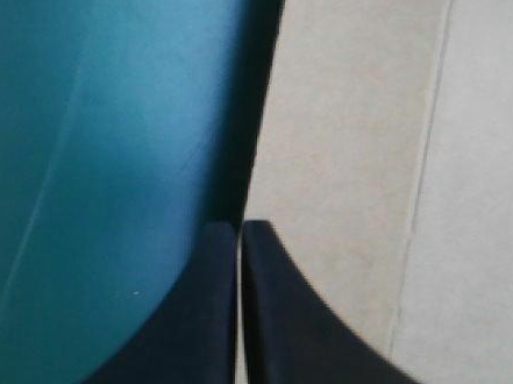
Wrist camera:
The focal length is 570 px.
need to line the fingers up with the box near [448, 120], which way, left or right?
Right!
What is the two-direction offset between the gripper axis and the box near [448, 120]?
Move 0.100 meters right and 0.027 meters down.
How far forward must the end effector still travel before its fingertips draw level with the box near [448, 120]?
The box near [448, 120]: 0.150 meters.
